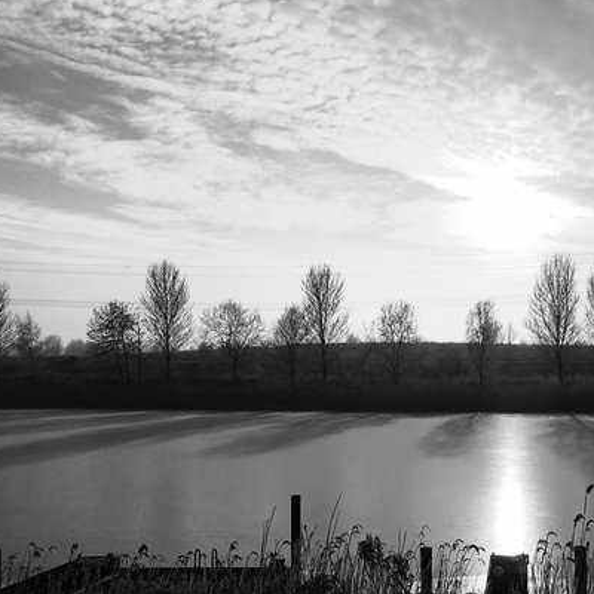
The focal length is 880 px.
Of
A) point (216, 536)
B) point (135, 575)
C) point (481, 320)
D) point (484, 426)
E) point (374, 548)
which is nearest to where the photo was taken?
point (374, 548)

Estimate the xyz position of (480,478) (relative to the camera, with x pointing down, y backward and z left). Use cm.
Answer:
(324, -1557, -327)

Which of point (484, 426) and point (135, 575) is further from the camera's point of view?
point (484, 426)

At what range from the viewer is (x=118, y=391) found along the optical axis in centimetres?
4453

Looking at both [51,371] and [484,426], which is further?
[51,371]

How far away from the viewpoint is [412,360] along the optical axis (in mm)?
70166

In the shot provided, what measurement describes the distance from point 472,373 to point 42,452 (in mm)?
39527

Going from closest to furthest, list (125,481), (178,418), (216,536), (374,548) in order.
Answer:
1. (374,548)
2. (216,536)
3. (125,481)
4. (178,418)

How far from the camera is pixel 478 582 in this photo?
7.94 meters

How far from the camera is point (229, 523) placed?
1126 centimetres

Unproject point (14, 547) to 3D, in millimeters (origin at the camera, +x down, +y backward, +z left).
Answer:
(2833, -9812, 3209)

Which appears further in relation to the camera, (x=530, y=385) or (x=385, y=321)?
(x=385, y=321)

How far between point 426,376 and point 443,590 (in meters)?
48.9

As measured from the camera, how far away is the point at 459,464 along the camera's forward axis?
59.0ft

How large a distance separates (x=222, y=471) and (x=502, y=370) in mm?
56686

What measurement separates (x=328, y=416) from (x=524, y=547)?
2580 cm

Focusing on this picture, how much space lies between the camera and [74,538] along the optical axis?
34.2 feet

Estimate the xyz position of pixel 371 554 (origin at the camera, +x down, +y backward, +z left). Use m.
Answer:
(1.92, -6.46, -0.56)

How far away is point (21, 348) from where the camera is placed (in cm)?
7894

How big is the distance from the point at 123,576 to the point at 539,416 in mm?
29883

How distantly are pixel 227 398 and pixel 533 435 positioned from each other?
2011 centimetres

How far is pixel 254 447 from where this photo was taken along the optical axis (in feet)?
70.1

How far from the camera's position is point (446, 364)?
205ft
